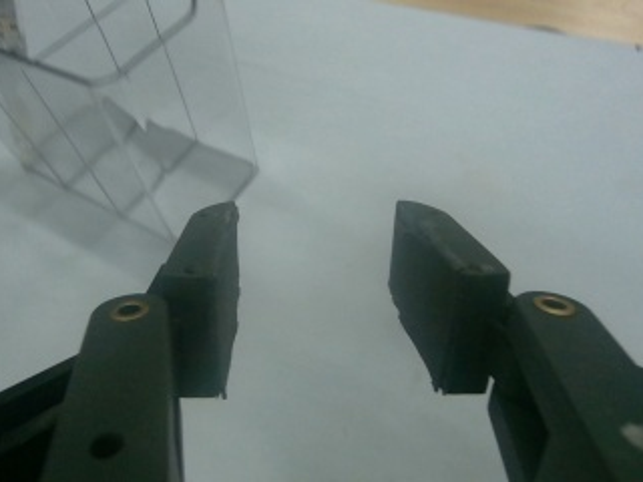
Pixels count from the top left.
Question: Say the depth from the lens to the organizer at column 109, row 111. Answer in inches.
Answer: Approx. 5.1 inches.

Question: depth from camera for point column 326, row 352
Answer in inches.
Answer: Approx. 6.4 inches.

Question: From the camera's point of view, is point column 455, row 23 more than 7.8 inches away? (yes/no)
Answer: Yes.

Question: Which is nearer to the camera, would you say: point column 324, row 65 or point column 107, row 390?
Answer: Point column 107, row 390.

